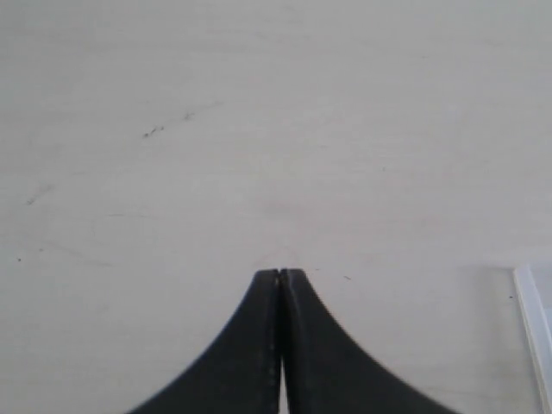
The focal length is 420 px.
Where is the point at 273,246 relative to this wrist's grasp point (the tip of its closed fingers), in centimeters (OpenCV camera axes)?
(-0.2, 0.2, 12.5)

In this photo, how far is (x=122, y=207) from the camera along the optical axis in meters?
0.25

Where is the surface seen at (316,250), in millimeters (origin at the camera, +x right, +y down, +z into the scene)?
(25, 36, 245)

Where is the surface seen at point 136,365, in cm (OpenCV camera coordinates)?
(-6.9, 8.9, 21.6)

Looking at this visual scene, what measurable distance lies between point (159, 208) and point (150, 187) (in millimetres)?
15

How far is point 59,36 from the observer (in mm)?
304

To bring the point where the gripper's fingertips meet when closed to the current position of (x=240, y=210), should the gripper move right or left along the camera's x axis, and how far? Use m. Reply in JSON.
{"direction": "left", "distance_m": 0.022}

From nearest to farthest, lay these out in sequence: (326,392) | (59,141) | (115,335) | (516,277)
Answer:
(326,392)
(115,335)
(516,277)
(59,141)

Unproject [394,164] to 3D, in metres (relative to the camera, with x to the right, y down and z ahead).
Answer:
(0.077, -0.015, 0.271)

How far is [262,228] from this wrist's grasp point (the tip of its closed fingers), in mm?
130

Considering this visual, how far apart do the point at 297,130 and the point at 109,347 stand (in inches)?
6.54

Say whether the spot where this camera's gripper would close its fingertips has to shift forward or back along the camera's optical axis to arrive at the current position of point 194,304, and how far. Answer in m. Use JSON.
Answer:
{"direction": "forward", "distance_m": 0.109}

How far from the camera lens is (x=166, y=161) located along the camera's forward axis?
265 millimetres

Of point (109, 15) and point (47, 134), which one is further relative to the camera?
point (109, 15)

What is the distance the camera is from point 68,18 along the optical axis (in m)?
0.31

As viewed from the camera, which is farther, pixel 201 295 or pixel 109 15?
pixel 109 15

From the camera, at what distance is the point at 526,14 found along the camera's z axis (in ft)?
1.09

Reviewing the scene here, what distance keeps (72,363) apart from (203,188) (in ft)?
0.37

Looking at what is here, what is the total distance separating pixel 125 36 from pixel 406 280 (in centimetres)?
25.1

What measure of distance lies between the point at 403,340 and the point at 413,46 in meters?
0.21

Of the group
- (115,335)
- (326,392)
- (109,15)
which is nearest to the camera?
(326,392)

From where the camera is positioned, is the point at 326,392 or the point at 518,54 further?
the point at 518,54

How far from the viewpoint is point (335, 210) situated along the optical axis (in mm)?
256

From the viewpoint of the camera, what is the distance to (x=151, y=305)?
0.23m

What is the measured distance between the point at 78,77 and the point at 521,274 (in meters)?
0.30

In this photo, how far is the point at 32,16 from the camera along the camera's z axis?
0.31m

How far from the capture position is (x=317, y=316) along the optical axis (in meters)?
0.09
